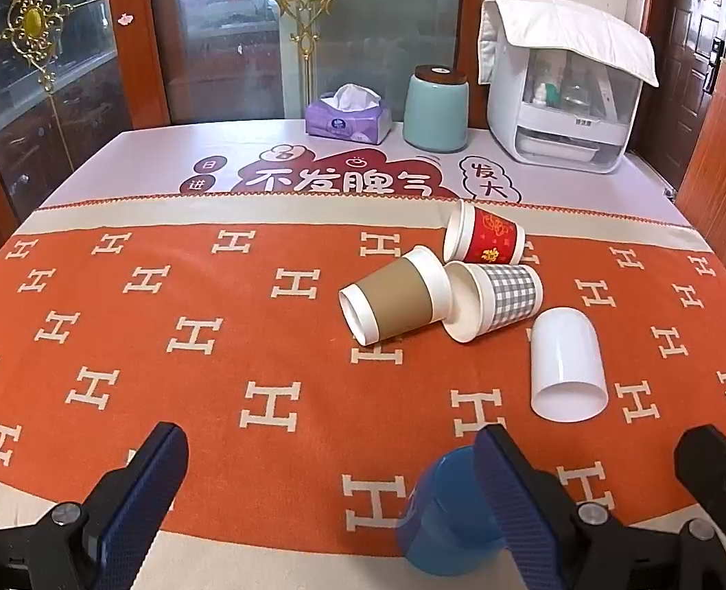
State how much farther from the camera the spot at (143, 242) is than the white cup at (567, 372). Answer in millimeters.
About 187 mm
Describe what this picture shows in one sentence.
A gripper reaches over a table with an orange cloth patterned with H shapes, where several cups lie about, with a tissue pack, a teal container and a white storage box at the back.
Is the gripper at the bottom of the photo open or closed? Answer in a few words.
It is open.
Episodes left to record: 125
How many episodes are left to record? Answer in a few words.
125 episodes
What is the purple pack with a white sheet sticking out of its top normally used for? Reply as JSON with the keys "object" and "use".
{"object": "tissue pack", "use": "holding and dispensing tissues"}
